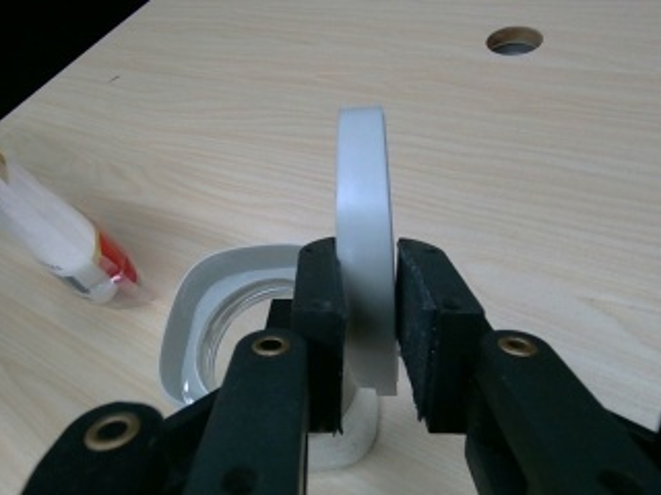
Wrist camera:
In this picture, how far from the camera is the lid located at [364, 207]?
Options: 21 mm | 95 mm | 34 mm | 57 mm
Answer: 95 mm
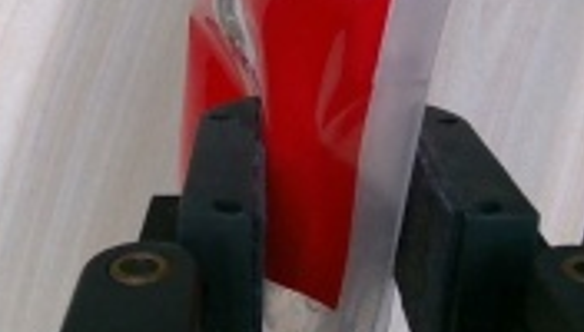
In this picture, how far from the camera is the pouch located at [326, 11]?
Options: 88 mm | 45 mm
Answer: 88 mm
